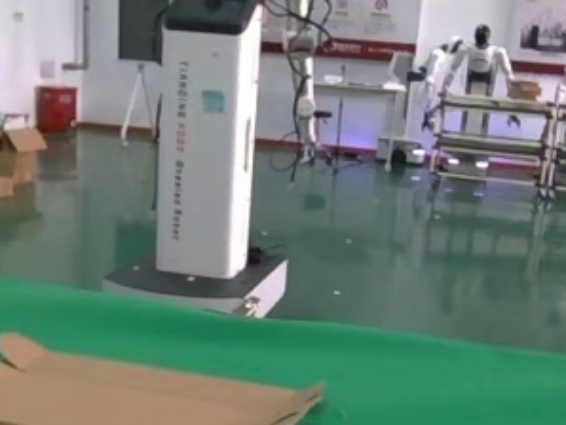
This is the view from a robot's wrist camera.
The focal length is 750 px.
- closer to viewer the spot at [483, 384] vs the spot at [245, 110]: the spot at [483, 384]
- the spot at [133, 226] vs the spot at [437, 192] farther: the spot at [437, 192]
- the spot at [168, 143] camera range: 2.59 m
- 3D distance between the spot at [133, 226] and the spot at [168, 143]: 1.83 m
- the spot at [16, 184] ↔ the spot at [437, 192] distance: 2.97 m
